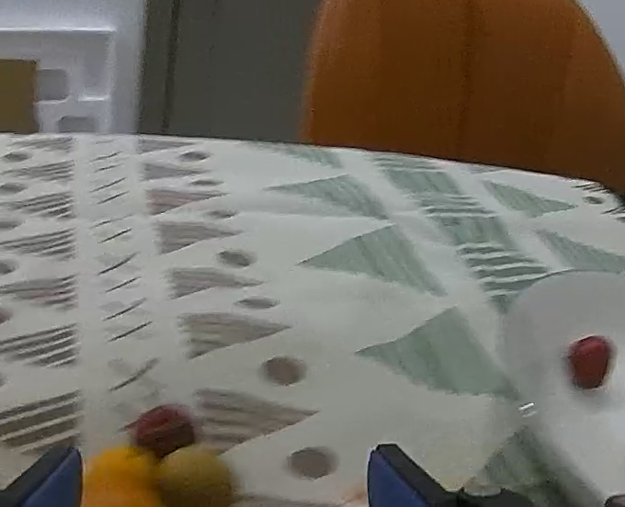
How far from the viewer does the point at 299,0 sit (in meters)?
1.657

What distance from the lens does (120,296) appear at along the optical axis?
320mm

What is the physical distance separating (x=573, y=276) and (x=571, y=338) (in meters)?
0.036

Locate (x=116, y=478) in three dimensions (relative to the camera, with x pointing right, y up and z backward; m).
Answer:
(-0.062, -0.072, -0.205)

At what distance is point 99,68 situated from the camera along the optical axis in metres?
1.603

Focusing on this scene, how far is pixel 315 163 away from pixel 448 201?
0.104m

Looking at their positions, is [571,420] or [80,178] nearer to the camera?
[571,420]

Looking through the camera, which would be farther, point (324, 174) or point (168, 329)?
point (324, 174)

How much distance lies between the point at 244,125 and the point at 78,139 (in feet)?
4.348

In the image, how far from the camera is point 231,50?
168.0cm

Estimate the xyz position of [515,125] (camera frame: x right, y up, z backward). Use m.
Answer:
(0.268, 0.169, -0.864)

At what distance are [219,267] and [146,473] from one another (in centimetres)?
16.1

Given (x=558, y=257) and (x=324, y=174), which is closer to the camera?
(x=558, y=257)

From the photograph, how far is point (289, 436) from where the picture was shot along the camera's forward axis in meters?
0.266

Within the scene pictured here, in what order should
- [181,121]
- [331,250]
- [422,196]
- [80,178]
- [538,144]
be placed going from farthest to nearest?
[181,121]
[538,144]
[422,196]
[80,178]
[331,250]

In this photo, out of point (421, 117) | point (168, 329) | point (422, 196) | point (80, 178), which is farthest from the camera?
point (421, 117)

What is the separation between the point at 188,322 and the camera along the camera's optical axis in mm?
305

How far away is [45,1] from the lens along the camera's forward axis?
1503mm

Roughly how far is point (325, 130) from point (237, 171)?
245mm

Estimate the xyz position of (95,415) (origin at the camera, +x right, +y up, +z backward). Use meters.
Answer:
(-0.083, -0.062, -0.248)

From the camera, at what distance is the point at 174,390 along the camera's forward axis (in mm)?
269

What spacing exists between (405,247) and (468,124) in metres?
0.489

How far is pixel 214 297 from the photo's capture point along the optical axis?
0.330 metres
